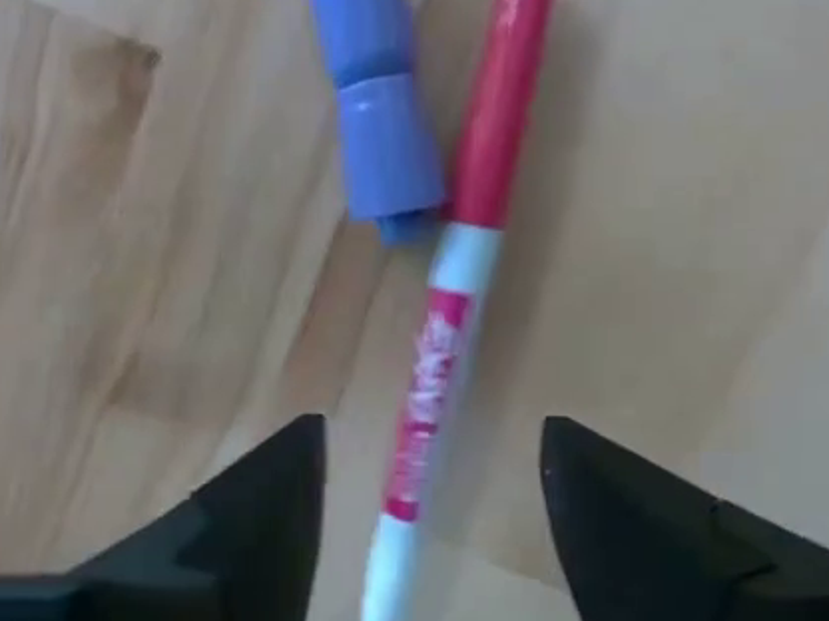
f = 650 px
How far off are the gripper fingertips from the red-and-white marker located at 439,333?
a. 1.6 cm b. 0.9 cm c. 0.6 cm d. 2.6 cm
Answer:
d
